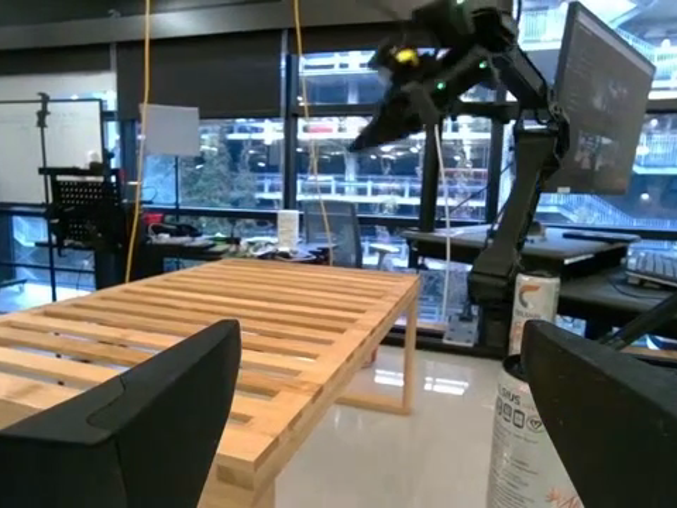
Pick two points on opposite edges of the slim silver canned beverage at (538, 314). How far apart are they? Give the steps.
Actual size ≈ 5.5 cm
Edge pixels: (514, 311), (554, 316)
Size in the image = sqrt((554 - 514)^2 + (316 - 311)^2) = 40 px
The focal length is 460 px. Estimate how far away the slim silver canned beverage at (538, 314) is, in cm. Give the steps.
Depth = focal length * actual size / size in the image = 460 * 5.5 / 40 = 63.2 cm
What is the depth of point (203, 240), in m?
2.692
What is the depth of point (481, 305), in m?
0.749
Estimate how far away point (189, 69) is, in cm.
352.6
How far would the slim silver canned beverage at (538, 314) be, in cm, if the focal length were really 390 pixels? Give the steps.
Depth = focal length * actual size / size in the image = 390 * 5.5 / 40 = 53.6 cm
